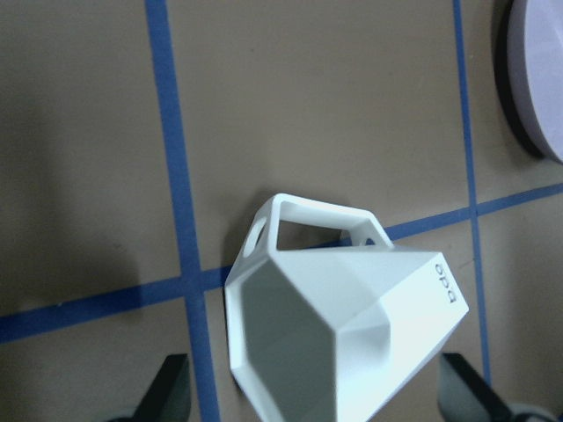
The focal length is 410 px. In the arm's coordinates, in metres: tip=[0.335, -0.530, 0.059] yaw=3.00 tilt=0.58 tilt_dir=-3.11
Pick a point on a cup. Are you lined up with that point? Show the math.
Cup: pixel (352, 325)
Spot straight below the gripper: (315, 358)
Gap right in the picture ≈ 0.009 m
Gap up in the picture ≈ 0.013 m
Picture right, in the arm's axes = (cos(yaw), sin(yaw)) = (cos(3.00), sin(3.00)) = (-0.990, 0.141)
Picture up, in the arm's axes = (-sin(yaw), cos(yaw)) = (-0.141, -0.990)
Move = gap right * picture right + gap up * picture up = 0.009 * (-0.990, 0.141) + 0.013 * (-0.141, -0.990) = (-0.011, -0.012) m
Goal = tip + move = (0.335, -0.530) + (-0.011, -0.012) = (0.324, -0.542) m
Distance to move = sqrt((-0.011)^2 + (-0.012)^2) = 0.016 m
Lined up (within 0.02 m)? 0.016 < 0.02, so yes
